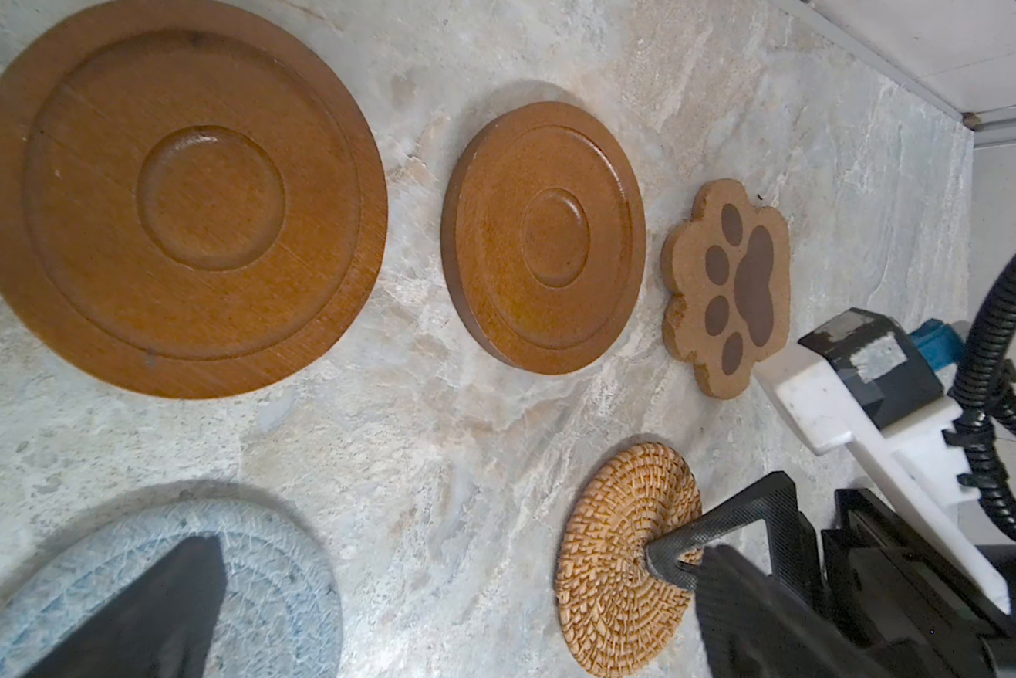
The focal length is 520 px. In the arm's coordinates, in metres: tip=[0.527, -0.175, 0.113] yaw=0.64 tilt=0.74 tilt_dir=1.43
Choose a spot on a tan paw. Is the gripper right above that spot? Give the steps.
Tan paw: at (728, 287)
Spot straight below the gripper: (298, 432)
Error right in the picture ≈ 0.243 m
Error up in the picture ≈ 0.045 m
Picture right, in the arm's axes = (cos(yaw), sin(yaw)) = (cos(0.64), sin(0.64)) = (0.802, 0.597)
Picture up, in the arm's axes = (-sin(yaw), cos(yaw)) = (-0.597, 0.802)
Move = error right × picture right + error up × picture up = 0.243 × (0.802, 0.597) + 0.045 × (-0.597, 0.802) = (0.168, 0.181) m
New position = tip + move = (0.527, -0.175) + (0.168, 0.181) = (0.695, 0.006) m
Length of the move = √(0.168² + 0.181²) = 0.247 m
Lined up (within 0.02 m)? 0.247 ≥ 0.02, so no
